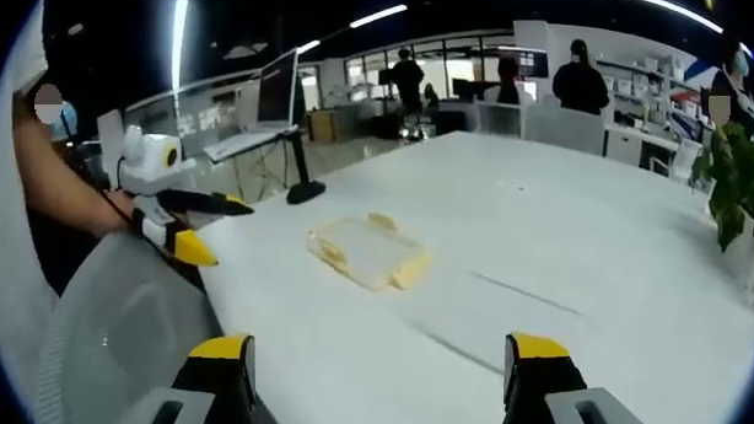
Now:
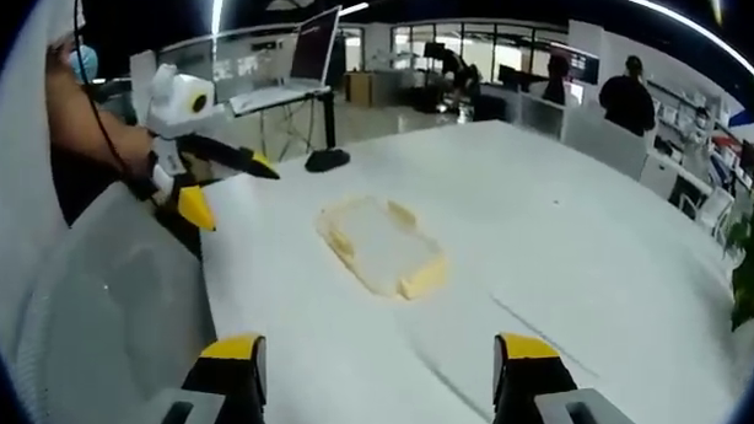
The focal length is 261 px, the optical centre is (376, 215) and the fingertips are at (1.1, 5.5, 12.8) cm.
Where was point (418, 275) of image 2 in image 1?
[405, 268]
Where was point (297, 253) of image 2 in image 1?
[295, 271]
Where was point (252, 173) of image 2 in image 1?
[231, 214]
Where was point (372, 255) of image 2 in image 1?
[364, 260]
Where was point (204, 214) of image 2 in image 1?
[203, 252]
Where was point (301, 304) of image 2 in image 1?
[305, 310]
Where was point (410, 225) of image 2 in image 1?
[392, 231]
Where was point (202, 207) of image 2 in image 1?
[199, 246]
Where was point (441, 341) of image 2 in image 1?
[437, 315]
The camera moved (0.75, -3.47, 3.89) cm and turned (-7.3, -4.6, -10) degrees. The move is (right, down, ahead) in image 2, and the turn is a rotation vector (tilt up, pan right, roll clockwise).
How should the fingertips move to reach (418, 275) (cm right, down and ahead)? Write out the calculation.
Same point in image 1: (405, 268)
Lens distortion: small
Without the rotation = (405, 268) rotated by (7.3, 4.6, 10) degrees = (419, 241)
Disparity in y = 241 - 275 = -34 px
Pixels from centre = 241 - 215 = 26 px
Depth = (focal length * move down - pixels from centre * move ahead) / disparity = (261 * (-3.47) - 26 * 3.89) / (-34) = (-905.67 - 101.14) / (-34) = -1006.81 / (-34) = 29.6 cm
Right of the camera ≈ 5.0 cm
Down from the camera ≈ 7.0 cm
From the fingertips = (right, down, depth) - fingertips = (5.0, 7.0, 29.6) - (1.1, 5.5, 12.8) = (3.9, 1.5, 16.8) cm
If I closed now, would that point be between the fingertips? no
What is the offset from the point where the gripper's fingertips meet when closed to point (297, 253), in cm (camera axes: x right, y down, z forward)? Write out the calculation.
Same point in image 1: (295, 271)
Lens distortion: small
Without the rotation = (295, 271) rotated by (7.3, 4.6, 10) degrees = (313, 224)
Disparity in y = 224 - 253 = -29 px
Pixels from centre = 224 - 215 = 9 px
Depth = (focal length * move down - pixels from centre * move ahead) / disparity = (261 * (-3.47) - 9 * 3.89) / (-29) = (-905.67 - 35.01) / (-29) = -940.68 / (-29) = 32.4 cm
Right of the camera ≈ -10.1 cm
Down from the camera ≈ 4.9 cm
From the fingertips = (right, down, depth) - fingertips = (-10.1, 4.9, 32.4) - (1.1, 5.5, 12.8) = (-11.2, -0.6, 19.6) cm
If I closed now, would that point be between the fingertips? no
